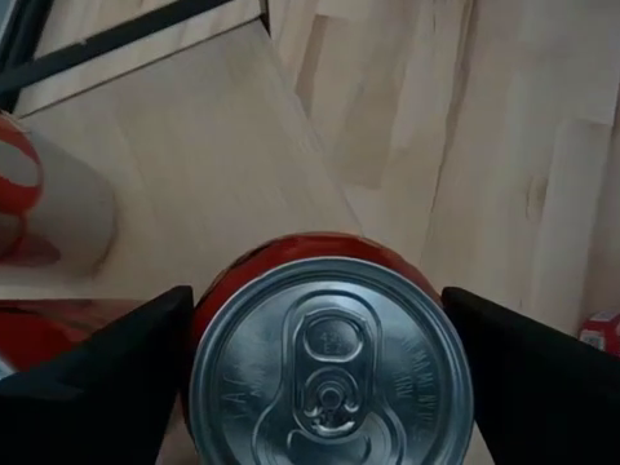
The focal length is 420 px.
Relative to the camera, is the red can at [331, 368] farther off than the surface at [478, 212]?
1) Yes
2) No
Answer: 2) No
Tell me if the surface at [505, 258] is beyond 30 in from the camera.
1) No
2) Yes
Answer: 1) No
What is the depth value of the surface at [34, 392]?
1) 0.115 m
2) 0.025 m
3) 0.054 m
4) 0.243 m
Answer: 3) 0.054 m
